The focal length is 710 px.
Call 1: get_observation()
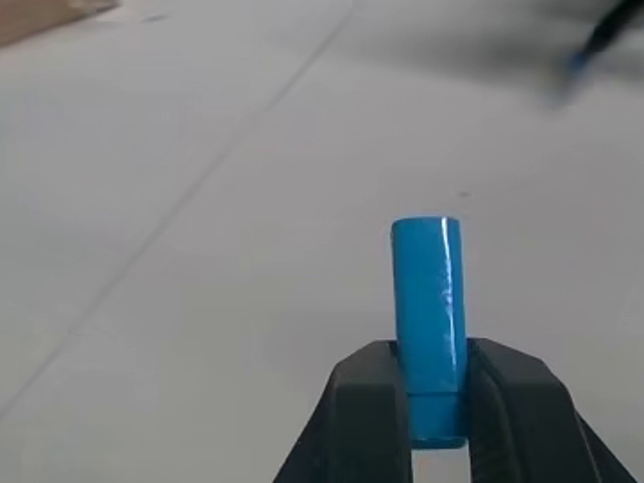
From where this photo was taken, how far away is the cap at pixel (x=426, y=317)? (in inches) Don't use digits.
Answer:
Four inches
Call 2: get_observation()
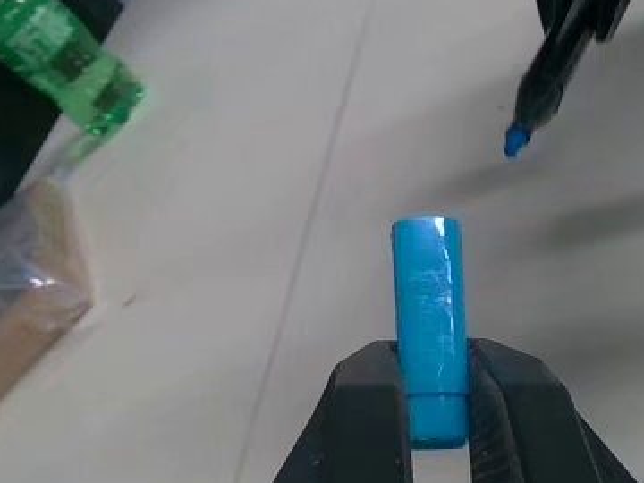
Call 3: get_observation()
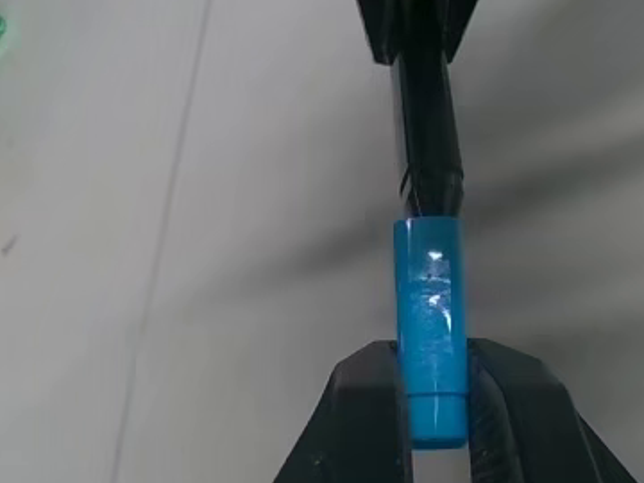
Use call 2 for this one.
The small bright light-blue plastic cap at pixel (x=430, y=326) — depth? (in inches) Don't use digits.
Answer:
Four inches
